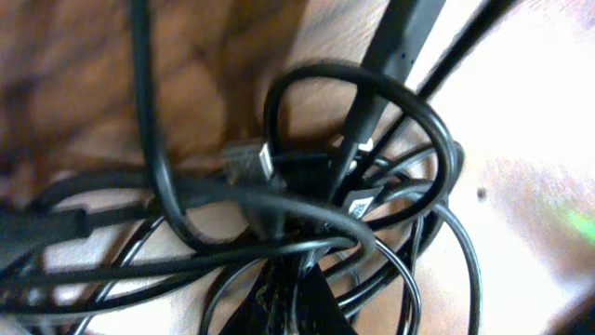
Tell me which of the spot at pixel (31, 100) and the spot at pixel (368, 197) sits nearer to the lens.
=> spot at pixel (31, 100)
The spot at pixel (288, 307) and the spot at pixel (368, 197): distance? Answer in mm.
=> 37
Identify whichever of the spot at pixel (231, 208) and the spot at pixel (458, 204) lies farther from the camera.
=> spot at pixel (458, 204)
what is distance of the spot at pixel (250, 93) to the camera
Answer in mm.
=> 77
